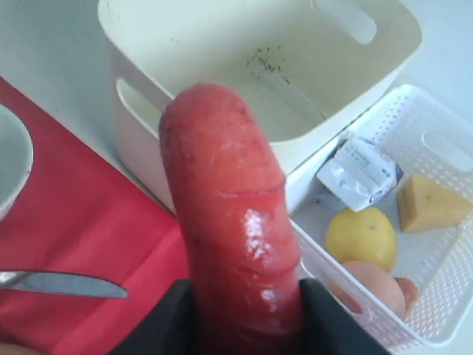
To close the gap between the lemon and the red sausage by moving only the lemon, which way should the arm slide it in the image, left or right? left
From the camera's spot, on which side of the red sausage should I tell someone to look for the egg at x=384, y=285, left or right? right
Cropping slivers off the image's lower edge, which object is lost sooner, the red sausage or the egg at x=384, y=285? the egg
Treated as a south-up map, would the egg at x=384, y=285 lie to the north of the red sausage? yes
